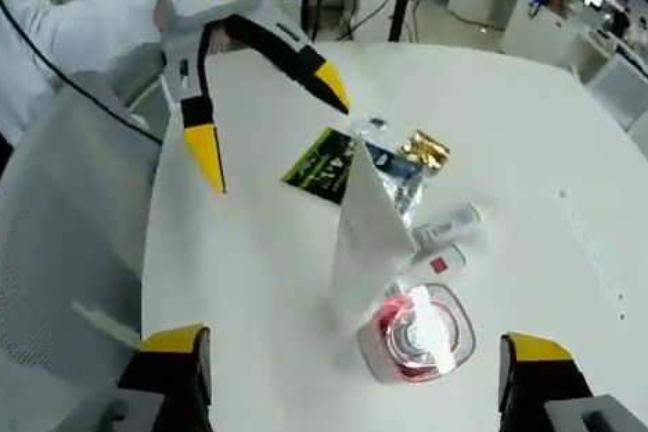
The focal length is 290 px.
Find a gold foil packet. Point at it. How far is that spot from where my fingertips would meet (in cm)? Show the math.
Where the fingertips would meet: pixel (382, 319), depth ≈ 12.8 cm
Gold foil packet: pixel (420, 148), depth ≈ 40.9 cm
Forward = object depth - fingertip depth = 40.9 - 12.8 = 28.1 cm
Right of the fingertips ≈ 7.8 cm
Down from the fingertips ≈ -12.9 cm
Straight-line distance = √(forward² + right² + down²) = √(28.1² + 7.8² + (-12.9)²) = 31.9 cm
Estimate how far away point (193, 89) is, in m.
0.171
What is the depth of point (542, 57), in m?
2.074
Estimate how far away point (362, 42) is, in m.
0.609
